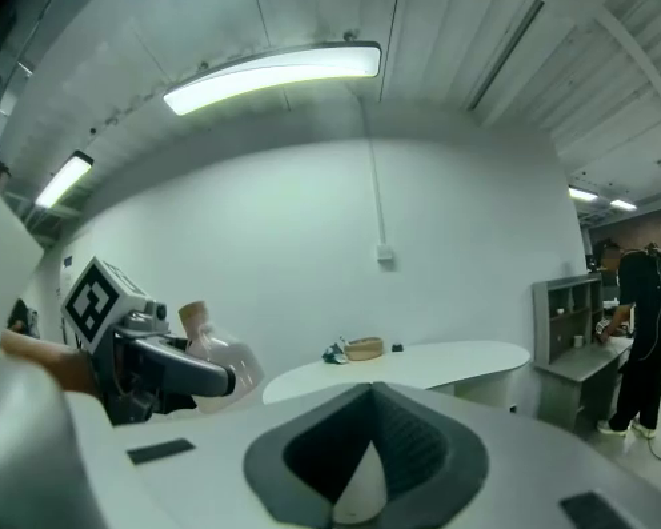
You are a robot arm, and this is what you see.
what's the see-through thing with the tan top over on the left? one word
Bottle
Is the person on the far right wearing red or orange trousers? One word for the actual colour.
Black
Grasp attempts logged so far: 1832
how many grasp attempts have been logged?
1832 grasp attempts have been logged so far.
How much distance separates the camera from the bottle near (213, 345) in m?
0.17 m
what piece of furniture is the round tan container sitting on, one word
Table
